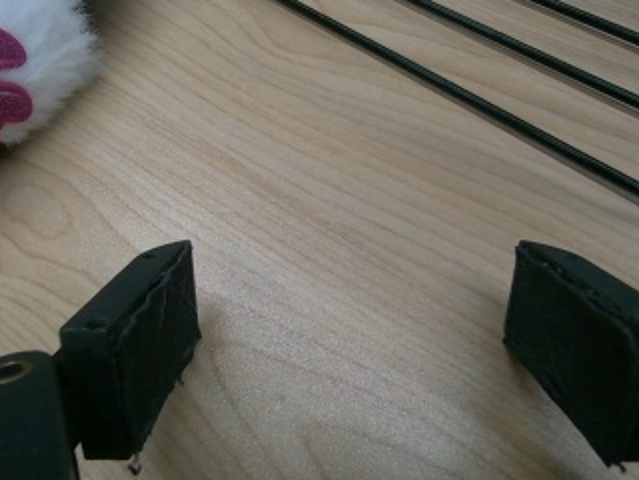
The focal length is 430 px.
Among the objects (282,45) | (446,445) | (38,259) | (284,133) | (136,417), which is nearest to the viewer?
(136,417)

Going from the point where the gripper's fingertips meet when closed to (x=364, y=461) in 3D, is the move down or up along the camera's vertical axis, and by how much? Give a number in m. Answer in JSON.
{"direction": "down", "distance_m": 0.039}

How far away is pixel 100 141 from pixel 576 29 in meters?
0.17

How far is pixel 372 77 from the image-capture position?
14.7 cm

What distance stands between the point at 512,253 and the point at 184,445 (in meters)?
0.09

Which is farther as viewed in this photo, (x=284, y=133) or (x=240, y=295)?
(x=284, y=133)

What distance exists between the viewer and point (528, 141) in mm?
133

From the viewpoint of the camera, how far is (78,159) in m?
0.13

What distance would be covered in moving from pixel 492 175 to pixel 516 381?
0.06 metres

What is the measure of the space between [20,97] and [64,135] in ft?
0.05

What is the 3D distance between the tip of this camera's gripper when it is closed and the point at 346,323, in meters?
0.01

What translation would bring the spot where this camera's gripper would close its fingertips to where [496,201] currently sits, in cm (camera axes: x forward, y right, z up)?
(1.1, 4.3, 2.0)

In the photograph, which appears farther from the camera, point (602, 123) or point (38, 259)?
point (602, 123)

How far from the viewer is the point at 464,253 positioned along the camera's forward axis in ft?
0.38

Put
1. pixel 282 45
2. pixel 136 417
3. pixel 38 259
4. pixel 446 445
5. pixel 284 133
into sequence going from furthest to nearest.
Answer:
1. pixel 282 45
2. pixel 284 133
3. pixel 38 259
4. pixel 446 445
5. pixel 136 417

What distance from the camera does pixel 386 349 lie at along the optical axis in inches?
4.09

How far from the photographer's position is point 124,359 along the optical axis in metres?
0.06

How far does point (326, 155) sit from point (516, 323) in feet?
0.23

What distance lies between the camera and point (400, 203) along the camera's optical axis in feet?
0.40

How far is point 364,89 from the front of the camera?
0.14 m

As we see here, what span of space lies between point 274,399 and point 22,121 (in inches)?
4.31

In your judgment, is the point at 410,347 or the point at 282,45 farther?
the point at 282,45

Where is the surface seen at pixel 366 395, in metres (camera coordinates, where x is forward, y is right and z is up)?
(0.099, 0.011, -0.035)

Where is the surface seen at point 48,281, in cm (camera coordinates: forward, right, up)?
(11.2, -7.1, -1.1)

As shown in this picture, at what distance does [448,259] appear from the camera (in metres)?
0.12

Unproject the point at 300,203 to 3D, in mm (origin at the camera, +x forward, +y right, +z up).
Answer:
(123, -5, 10)

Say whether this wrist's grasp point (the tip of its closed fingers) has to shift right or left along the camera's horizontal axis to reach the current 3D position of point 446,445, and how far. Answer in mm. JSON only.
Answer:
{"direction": "right", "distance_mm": 20}
